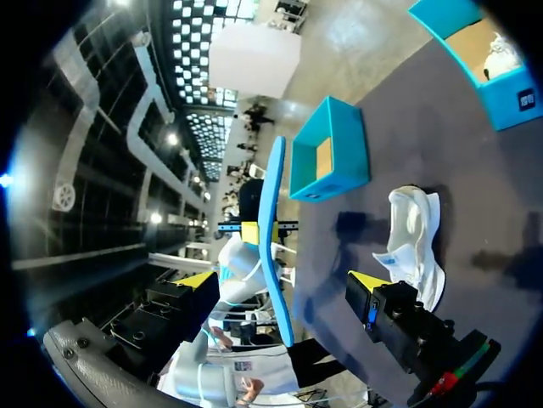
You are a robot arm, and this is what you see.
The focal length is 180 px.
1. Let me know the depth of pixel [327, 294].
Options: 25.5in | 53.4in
25.5in
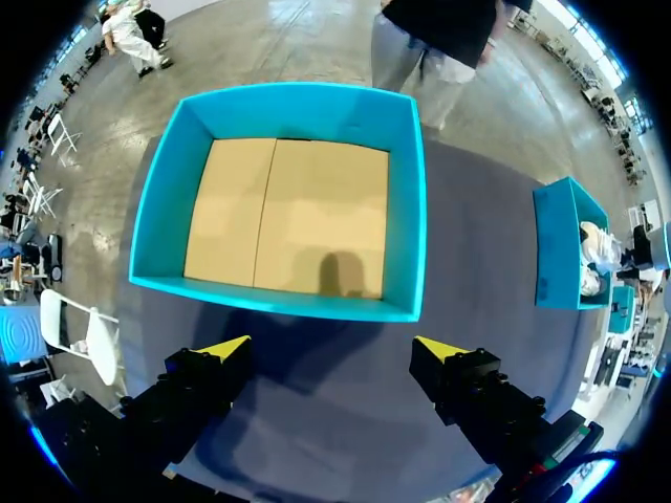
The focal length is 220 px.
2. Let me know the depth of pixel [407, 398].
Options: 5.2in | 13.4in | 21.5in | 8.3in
13.4in
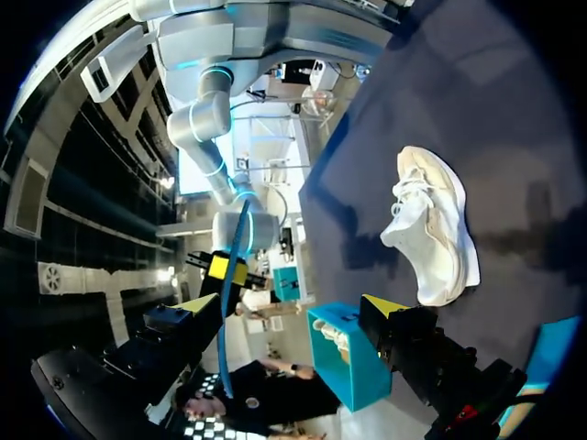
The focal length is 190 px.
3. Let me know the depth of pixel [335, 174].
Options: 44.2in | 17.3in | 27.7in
27.7in
